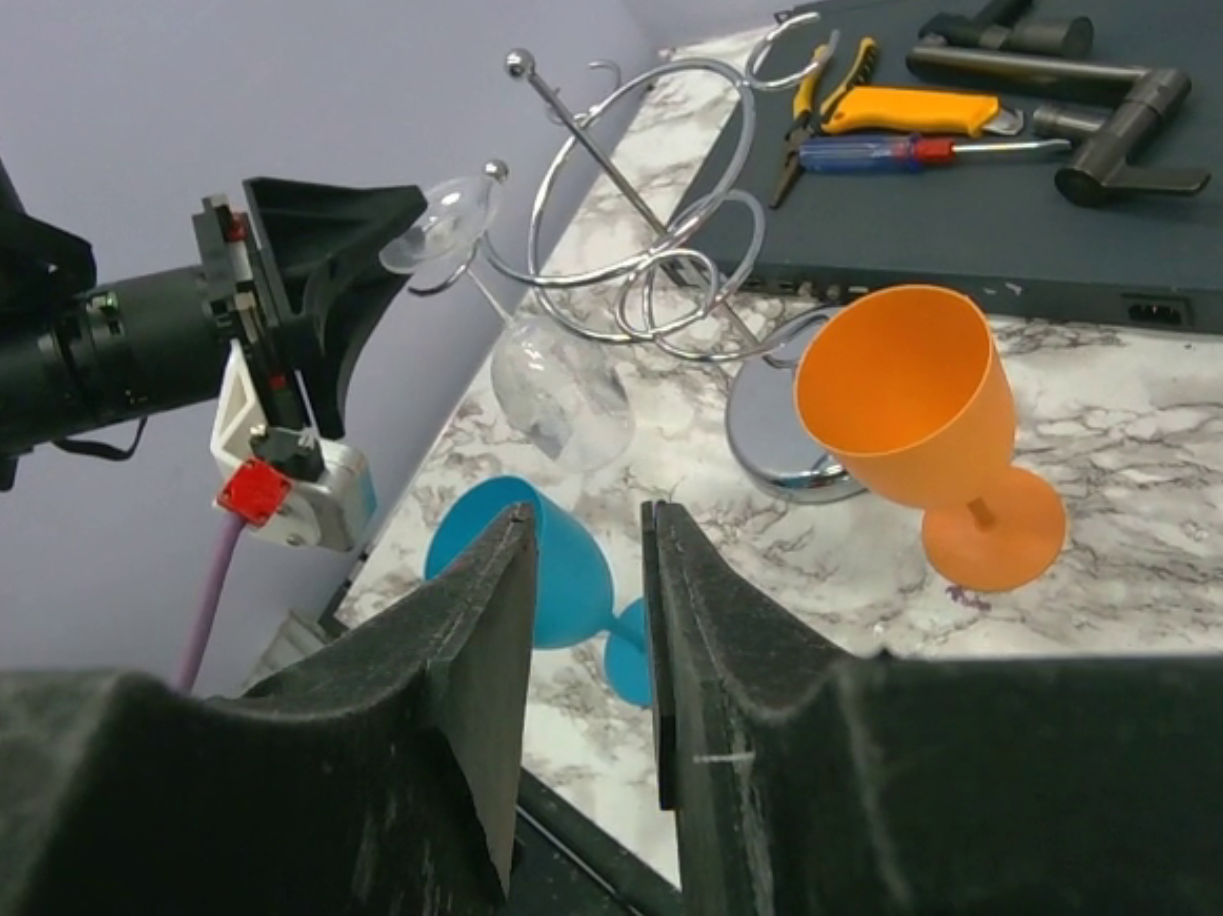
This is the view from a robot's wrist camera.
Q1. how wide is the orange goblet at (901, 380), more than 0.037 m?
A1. Yes

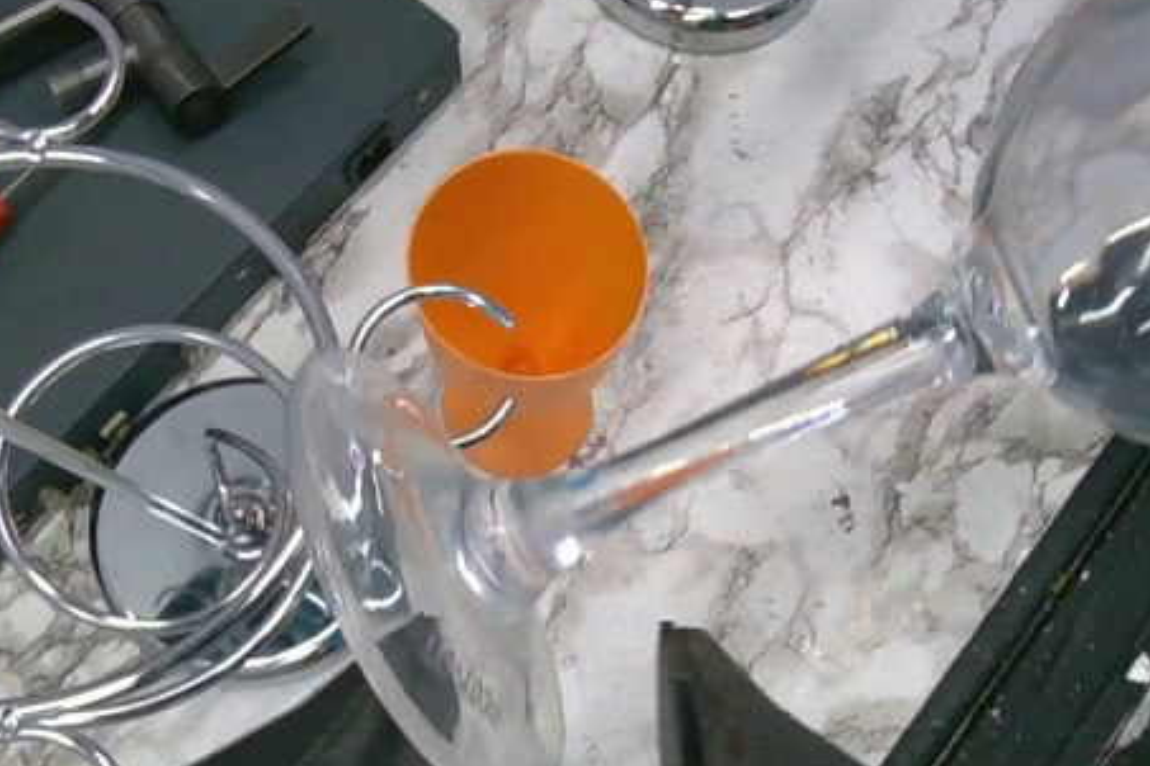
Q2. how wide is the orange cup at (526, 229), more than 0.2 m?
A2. No

